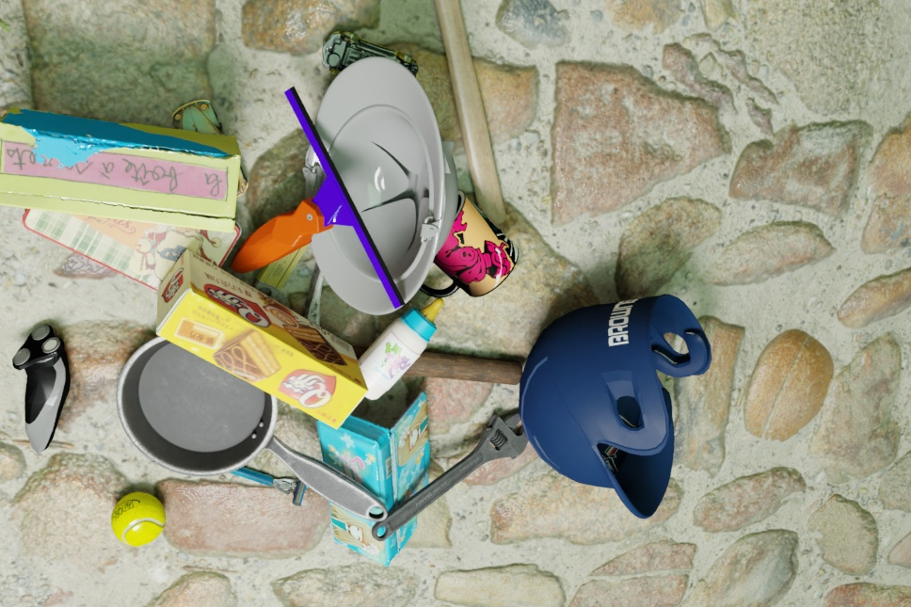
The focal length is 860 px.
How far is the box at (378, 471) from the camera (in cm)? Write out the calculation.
Edges: (423, 393), (383, 564)
True size ≈ 23.0 cm
Size in pixels = √((423 - 383)² + (564 - 393)²) = 176 px
Distance from the camera = focal length · true size / size in pixels = 860 · 23.0 / 176 = 112.4 cm
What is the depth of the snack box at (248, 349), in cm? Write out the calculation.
Edges: (160, 284), (359, 403)
True size ≈ 25.3 cm
Size in pixels = √((359 - 160)² + (403 - 284)²) = 232 px
Distance from the camera = focal length · true size / size in pixels = 860 · 25.3 / 232 = 93.8 cm
